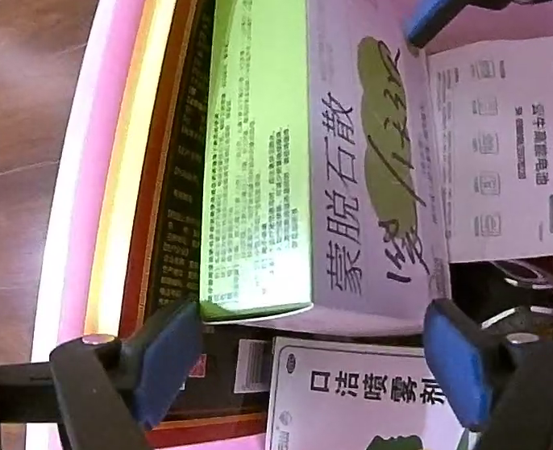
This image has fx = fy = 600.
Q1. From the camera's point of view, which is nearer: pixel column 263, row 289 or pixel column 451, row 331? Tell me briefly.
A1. Going with pixel column 451, row 331.

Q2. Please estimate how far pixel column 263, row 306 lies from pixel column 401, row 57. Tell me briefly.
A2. Close to 10.8 centimetres.

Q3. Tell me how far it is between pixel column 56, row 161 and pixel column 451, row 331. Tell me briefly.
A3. Roughly 64.0 centimetres.

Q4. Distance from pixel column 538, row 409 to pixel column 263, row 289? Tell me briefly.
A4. Straight line: 8.2 centimetres.

